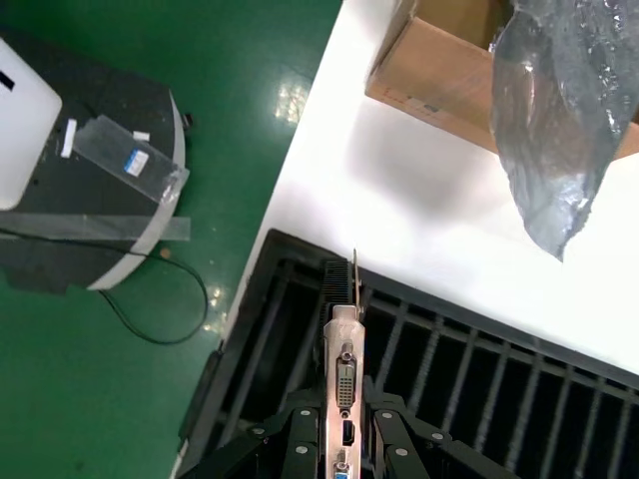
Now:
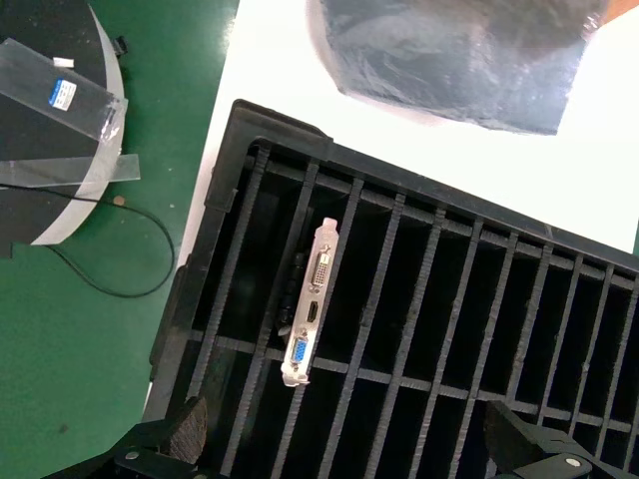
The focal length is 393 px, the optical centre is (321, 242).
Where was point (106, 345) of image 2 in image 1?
[133, 387]
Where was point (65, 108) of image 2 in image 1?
[136, 174]
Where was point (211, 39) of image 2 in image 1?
[264, 119]
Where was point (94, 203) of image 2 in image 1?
[144, 257]
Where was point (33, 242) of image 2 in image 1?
[88, 287]
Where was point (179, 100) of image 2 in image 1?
[230, 169]
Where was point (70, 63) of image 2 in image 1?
[146, 137]
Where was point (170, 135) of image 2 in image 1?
[218, 199]
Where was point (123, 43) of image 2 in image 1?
[190, 118]
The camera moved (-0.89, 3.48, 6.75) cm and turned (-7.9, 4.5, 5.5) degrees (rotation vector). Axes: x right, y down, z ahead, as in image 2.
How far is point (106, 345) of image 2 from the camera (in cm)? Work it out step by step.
Same point in image 1: (133, 387)
Lens distortion: small
Corrected for the turn = (133, 387) rotated by (7.9, -4.5, -5.5) degrees = (115, 351)
Disparity in x = 115 - 106 = 9 px, too small to triangulate
Depth by eye ≈ 101.6 cm
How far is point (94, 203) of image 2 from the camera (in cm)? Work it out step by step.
Same point in image 1: (144, 257)
Lens distortion: small
Corrected for the turn = (144, 257) rotated by (7.9, -4.5, -5.5) degrees = (105, 221)
Disparity in y = 221 - 203 = 18 px
Pixels from centre = 221 - 242 = -21 px
Depth = (focal length · move down - pixels from centre · move ahead) / disparity = (393 · 3.48 - (-21) · 6.75) / 18 = (1367.64 - (-141.75)) / 18 = 1509.39 / 18 = 83.9 cm
